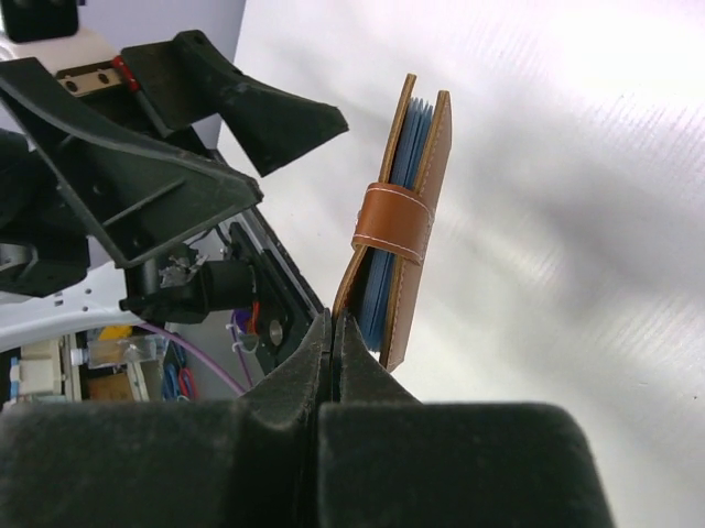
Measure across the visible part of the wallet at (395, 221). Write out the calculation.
Real size ≈ 2.6 cm
Opposite edges: (359, 213), (431, 229)
Size in pixels = √((431 - 359)² + (229 - 213)²) = 74 px
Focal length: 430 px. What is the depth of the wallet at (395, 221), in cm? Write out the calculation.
Distance = focal length · real size / size in pixels = 430 · 2.6 / 74 = 15.1 cm
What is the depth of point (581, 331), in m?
0.23
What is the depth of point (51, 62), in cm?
22.1
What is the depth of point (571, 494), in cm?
3.0
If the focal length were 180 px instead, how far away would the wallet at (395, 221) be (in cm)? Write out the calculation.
Distance = focal length · real size / size in pixels = 180 · 2.6 / 74 = 6.3 cm
